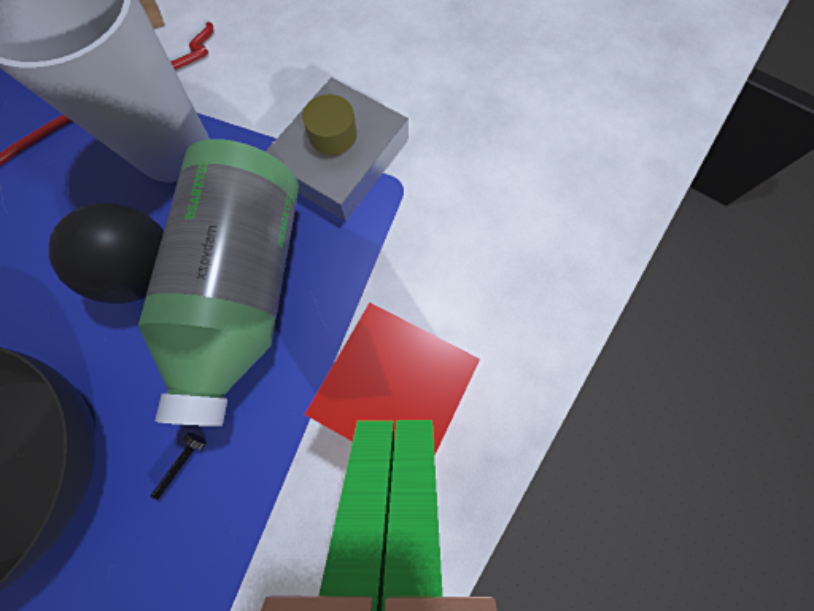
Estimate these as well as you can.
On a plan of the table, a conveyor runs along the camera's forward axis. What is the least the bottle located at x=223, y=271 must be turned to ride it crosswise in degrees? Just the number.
86
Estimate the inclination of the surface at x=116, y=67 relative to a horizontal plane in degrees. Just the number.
84
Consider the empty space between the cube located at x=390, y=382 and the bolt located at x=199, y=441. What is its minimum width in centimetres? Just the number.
6.8
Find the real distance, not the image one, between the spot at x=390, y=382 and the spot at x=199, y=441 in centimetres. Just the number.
12.1
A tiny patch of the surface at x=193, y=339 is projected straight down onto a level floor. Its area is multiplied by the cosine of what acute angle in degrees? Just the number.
36
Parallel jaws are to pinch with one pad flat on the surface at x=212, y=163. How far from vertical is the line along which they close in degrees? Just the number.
3
